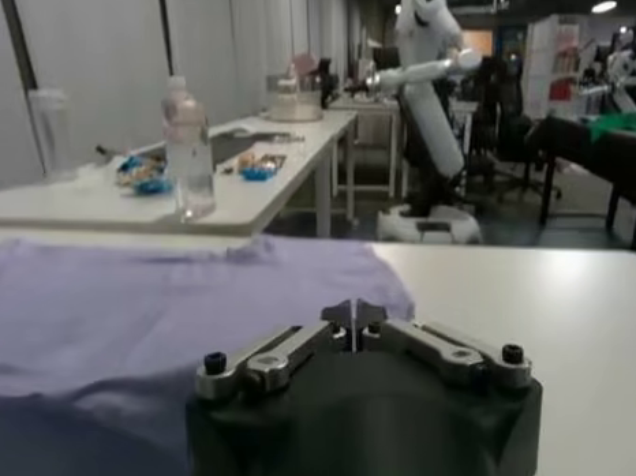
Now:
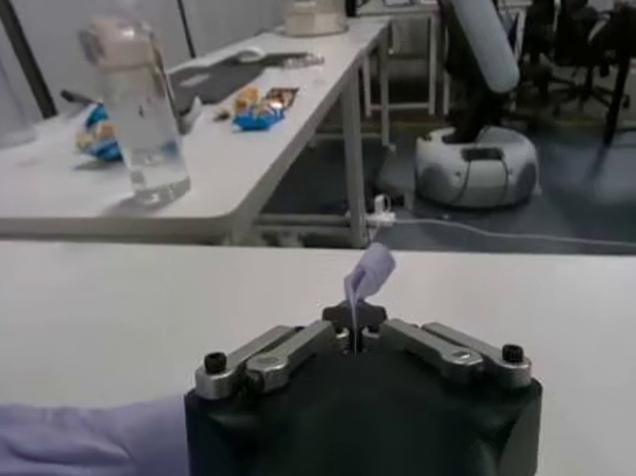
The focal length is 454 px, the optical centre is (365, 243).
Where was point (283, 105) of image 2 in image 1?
[275, 165]
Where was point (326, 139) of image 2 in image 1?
[297, 212]
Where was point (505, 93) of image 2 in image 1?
[454, 178]
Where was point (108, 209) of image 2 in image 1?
[158, 218]
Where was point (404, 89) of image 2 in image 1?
[368, 173]
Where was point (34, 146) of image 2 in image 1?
[78, 182]
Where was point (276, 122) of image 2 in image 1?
[270, 176]
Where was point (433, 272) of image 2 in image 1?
[383, 250]
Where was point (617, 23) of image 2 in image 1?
[543, 129]
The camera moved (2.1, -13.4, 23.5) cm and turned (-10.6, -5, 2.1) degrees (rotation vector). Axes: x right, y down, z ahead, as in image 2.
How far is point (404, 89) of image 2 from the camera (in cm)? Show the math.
In image 1: (368, 173)
Lens distortion: small
Corrected for the turn = (368, 173) rotated by (10.6, 5, -2.1) degrees = (405, 82)
Shift in y = 82 - 89 = -7 px, too small to triangulate
Estimated depth ~ 406.2 cm
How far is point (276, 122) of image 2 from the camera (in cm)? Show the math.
In image 1: (270, 176)
Lens distortion: small
Corrected for the turn = (270, 176) rotated by (10.6, 5, -2.1) degrees = (303, 91)
Shift in y = 91 - 122 = -31 px
Pixels from centre = 91 - 243 = -152 px
Depth = (focal length * move down - pixels from centre * move ahead) / shift = (454 * (-13.4) - (-152) * 23.5) / (-31) = (-6083.6 - (-3572)) / (-31) = -2511.6 / (-31) = 81.0 cm
